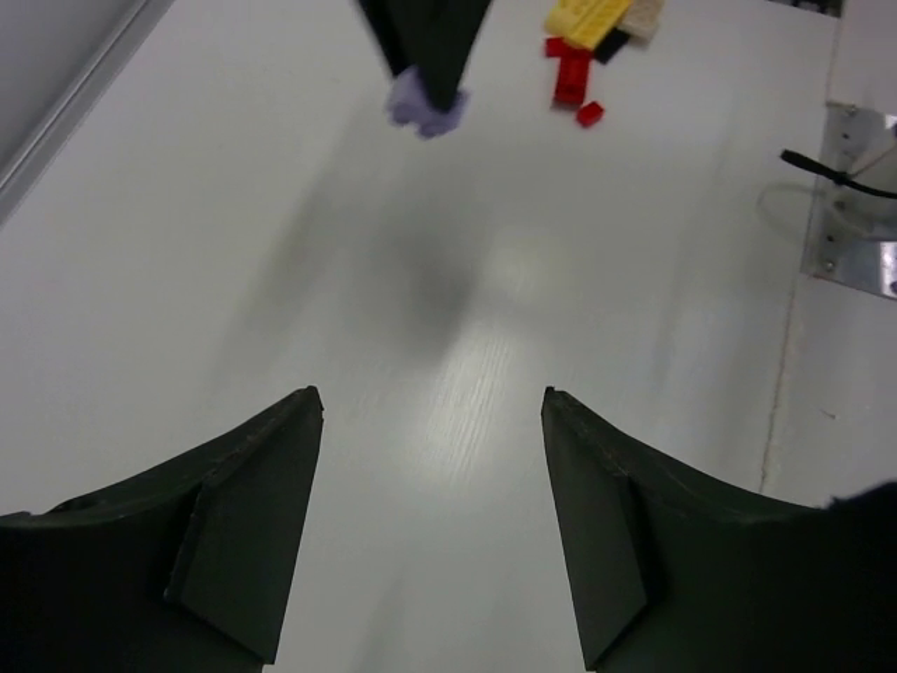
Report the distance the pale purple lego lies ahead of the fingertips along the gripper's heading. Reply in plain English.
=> Something like 7.0 inches.
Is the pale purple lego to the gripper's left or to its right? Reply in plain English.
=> For the pale purple lego, it's left.
